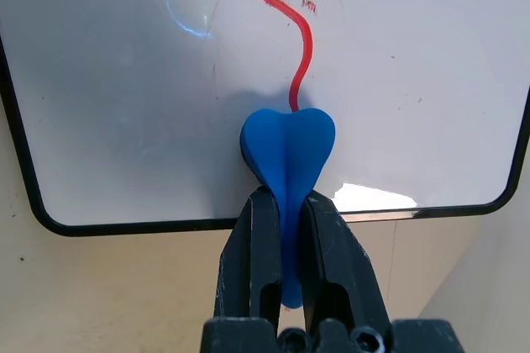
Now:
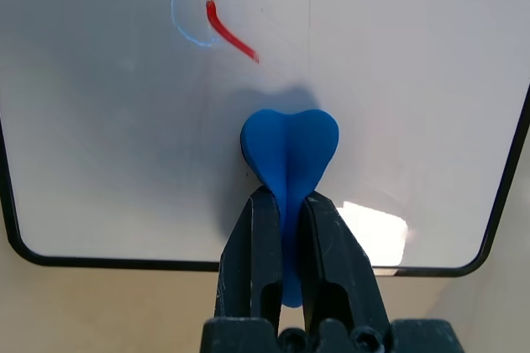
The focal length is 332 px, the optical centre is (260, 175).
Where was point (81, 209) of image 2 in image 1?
[102, 173]
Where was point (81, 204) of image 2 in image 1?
[103, 167]
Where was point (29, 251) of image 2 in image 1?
[54, 222]
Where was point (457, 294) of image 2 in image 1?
[487, 233]
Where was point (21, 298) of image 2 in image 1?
[50, 272]
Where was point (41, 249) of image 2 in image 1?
[64, 220]
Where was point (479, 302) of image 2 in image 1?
[509, 239]
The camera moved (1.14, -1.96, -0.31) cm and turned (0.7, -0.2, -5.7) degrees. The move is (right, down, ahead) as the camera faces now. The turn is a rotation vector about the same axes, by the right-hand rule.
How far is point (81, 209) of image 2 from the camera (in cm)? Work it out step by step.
Same point in image 1: (102, 173)
Lens distortion: small
Corrected for the turn = (102, 173) rotated by (-0.7, 0.2, 5.7) degrees = (104, 161)
Shift in y = 161 - 209 = -48 px
Pixels from centre = 161 - 175 = -14 px
Depth = (focal length · move down - pixels from centre · move ahead) / shift = (332 · (-1.96) - (-14) · (-0.31)) / (-48) = (-650.72 - 4.34) / (-48) = -655.06 / (-48) = 13.6 cm
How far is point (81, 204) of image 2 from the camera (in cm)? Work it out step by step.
Same point in image 1: (103, 167)
Lens distortion: small
Corrected for the turn = (103, 167) rotated by (-0.7, 0.2, 5.7) degrees = (106, 156)
Shift in y = 156 - 204 = -48 px
Pixels from centre = 156 - 175 = -19 px
Depth = (focal length · move down - pixels from centre · move ahead) / shift = (332 · (-1.96) - (-19) · (-0.31)) / (-48) = (-650.72 - 5.89) / (-48) = -656.61 / (-48) = 13.7 cm
